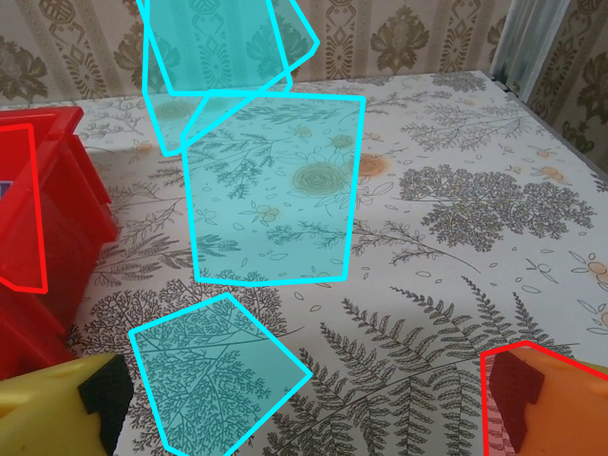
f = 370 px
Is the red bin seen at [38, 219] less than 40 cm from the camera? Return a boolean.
true
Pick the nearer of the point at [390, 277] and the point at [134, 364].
the point at [134, 364]
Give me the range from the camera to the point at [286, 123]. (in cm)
34.3 cm
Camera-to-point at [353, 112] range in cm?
35.7 cm
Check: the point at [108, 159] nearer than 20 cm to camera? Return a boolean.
false
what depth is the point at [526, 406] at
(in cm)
8.1 cm
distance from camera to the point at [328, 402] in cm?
16.9 cm
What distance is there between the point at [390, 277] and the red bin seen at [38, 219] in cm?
18.3 cm
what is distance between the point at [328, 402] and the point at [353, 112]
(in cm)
27.0 cm
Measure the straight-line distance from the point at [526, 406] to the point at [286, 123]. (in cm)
30.2 cm
